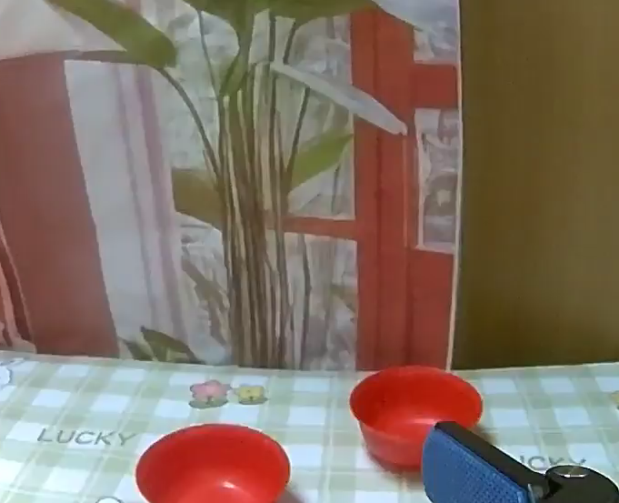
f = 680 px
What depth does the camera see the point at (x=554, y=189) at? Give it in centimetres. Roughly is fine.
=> 71 centimetres
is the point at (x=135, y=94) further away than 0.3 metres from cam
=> yep
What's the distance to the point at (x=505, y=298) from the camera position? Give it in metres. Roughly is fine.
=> 0.76 metres
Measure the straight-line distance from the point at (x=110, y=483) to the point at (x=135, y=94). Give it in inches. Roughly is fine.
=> 15 inches
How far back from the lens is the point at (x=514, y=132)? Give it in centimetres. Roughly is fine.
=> 69 centimetres
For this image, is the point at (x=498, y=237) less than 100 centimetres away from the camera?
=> yep
